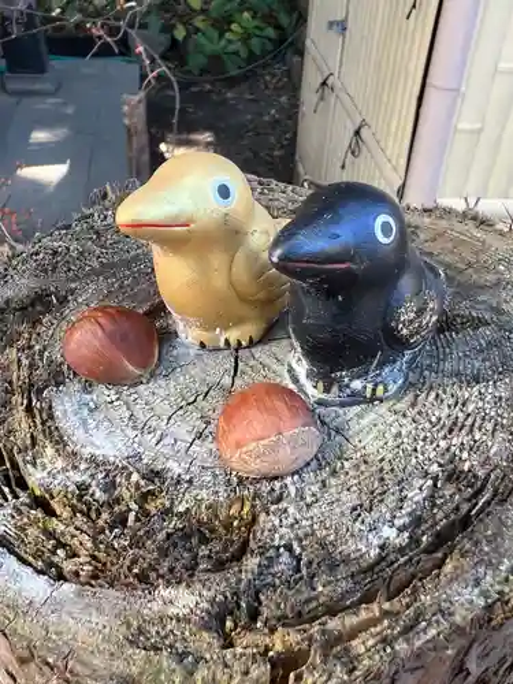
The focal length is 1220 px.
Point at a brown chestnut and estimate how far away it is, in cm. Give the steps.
Pixel: (267, 431)
Opposite edges: (216, 431), (319, 431)
Span in pixels = 319 − 216 = 103 px
True span ≈ 3.2 cm
Distance from the camera = focal length × true span / span in pixels = 1220 × 3.2 / 103 = 37.9 cm
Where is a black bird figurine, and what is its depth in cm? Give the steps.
Pixel: (354, 294)
Opposite edges: (346, 182), (363, 401)
Span in pixels = √((363 − 346)² + (401 − 182)²) = 220 px
True span ≈ 6.9 cm
Distance from the camera = focal length × true span / span in pixels = 1220 × 6.9 / 220 = 38.3 cm
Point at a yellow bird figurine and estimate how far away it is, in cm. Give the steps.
Pixel: (208, 249)
Opposite edges: (168, 159), (249, 344)
Span in pixels = √((249 − 168)² + (344 − 159)²) = 202 px
True span ≈ 6.5 cm
Distance from the camera = focal length × true span / span in pixels = 1220 × 6.5 / 202 = 39.3 cm
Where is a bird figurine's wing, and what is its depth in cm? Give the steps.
Pixel: (257, 264)
Opposite edges: (256, 301), (259, 205)
Span in pixels = √((259 − 256)² + (301 − 205)²) = 96 px
True span ≈ 3.1 cm
Distance from the camera = focal length × true span / span in pixels = 1220 × 3.1 / 96 = 39.4 cm
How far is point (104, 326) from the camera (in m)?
0.399
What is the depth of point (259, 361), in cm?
42.7
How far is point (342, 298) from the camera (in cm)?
38.0
